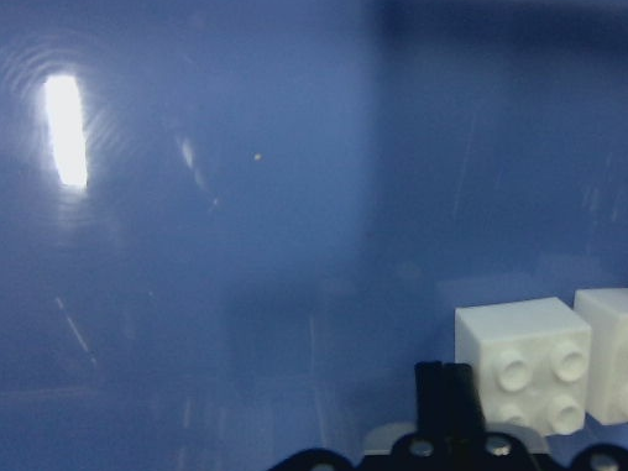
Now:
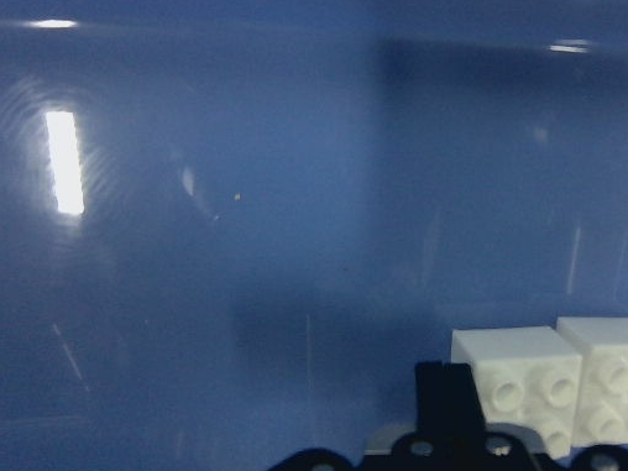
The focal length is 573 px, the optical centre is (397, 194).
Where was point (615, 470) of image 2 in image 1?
on the gripper
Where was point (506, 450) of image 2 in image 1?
on the gripper
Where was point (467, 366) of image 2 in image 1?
on the gripper
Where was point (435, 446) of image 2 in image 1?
on the gripper
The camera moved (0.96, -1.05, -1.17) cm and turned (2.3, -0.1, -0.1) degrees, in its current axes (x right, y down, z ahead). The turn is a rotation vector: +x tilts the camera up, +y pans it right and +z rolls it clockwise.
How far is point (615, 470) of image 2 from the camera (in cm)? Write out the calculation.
In image 1: it moves with the camera, so can't triangulate
Depth ≈ 10.2 cm
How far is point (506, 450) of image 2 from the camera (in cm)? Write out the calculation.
In image 1: it moves with the camera, so can't triangulate
Depth ≈ 11.1 cm
